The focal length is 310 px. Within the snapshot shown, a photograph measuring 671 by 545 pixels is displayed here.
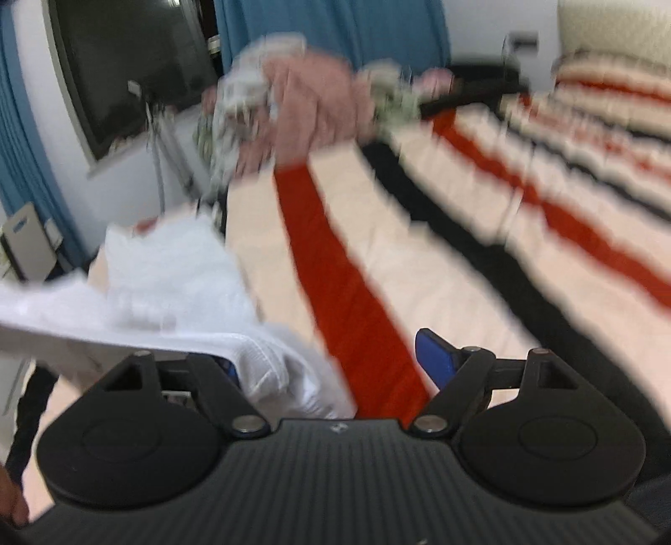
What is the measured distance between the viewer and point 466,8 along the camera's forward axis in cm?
129.5

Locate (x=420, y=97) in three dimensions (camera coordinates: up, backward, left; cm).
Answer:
(71.5, -120.3, -34.6)

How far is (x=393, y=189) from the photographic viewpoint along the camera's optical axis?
0.577 meters

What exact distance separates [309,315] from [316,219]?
22.0 cm

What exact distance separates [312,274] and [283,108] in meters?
0.927

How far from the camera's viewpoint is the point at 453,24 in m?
1.484

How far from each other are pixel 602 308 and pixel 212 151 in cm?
152.4

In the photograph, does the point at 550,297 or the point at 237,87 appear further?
the point at 237,87

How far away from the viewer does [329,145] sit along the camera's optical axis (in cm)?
117.8

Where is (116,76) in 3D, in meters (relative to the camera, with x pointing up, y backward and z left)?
(1.121, -1.267, 1.368)

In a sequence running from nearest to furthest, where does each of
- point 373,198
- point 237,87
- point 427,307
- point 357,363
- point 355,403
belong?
1. point 355,403
2. point 357,363
3. point 427,307
4. point 373,198
5. point 237,87

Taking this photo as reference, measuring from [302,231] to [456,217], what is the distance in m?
0.253

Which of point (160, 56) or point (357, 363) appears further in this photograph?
point (160, 56)

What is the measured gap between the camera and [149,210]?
1672 millimetres

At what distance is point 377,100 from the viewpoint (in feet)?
4.167

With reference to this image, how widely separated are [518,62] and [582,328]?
5.376 ft

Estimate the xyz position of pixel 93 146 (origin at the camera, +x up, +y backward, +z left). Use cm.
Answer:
(72.2, -140.6, 157.1)

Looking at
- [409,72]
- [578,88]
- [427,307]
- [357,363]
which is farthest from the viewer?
[409,72]

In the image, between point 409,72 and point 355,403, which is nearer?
point 355,403

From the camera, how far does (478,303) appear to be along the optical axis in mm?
320

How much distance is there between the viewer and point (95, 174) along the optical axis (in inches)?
56.73

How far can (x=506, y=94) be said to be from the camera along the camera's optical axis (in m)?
1.180

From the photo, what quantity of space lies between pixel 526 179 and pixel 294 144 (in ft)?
2.857
